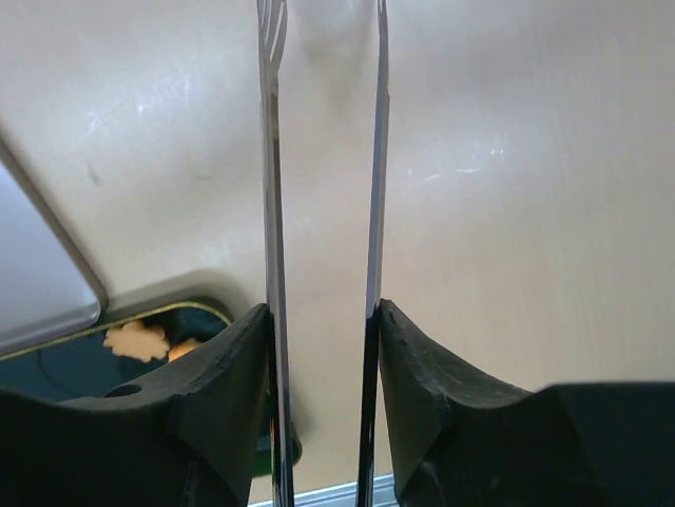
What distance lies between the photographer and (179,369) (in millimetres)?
87

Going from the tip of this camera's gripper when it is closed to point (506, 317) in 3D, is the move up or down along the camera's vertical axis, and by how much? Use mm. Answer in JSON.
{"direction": "down", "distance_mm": 25}

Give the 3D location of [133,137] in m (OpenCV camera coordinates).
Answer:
(-0.123, -0.071, 0.247)

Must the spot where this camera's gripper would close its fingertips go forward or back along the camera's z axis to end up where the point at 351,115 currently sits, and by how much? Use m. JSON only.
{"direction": "forward", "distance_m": 0.090}

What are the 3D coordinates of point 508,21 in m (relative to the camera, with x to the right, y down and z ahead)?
(0.089, -0.123, 0.217)

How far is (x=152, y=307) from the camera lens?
0.298 meters

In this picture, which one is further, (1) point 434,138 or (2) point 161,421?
(1) point 434,138

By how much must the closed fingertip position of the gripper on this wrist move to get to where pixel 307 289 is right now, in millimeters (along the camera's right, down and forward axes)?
(-17, 4, 143)

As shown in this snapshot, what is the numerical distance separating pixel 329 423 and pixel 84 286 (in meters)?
0.217

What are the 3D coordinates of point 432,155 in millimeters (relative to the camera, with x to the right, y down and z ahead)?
(56, -60, 249)

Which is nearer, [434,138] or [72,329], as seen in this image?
[434,138]

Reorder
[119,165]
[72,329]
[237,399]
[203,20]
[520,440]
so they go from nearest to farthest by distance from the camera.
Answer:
1. [520,440]
2. [237,399]
3. [203,20]
4. [119,165]
5. [72,329]

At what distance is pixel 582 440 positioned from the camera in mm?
31

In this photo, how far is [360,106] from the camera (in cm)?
23.7

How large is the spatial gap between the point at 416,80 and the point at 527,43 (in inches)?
2.42

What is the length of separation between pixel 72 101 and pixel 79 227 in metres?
0.080

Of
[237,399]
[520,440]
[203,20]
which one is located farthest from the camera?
[203,20]

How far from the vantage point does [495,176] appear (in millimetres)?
254

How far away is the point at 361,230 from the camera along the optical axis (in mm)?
271

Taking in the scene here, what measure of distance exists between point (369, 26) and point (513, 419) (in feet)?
0.754

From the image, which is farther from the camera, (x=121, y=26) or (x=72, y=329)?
(x=72, y=329)

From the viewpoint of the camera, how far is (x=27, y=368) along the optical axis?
1.065 feet

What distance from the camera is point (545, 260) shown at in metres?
0.280

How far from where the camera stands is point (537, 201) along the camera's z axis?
10.27 inches

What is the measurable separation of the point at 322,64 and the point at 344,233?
102 mm

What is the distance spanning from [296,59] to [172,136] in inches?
3.40

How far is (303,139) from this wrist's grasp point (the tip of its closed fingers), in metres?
0.132
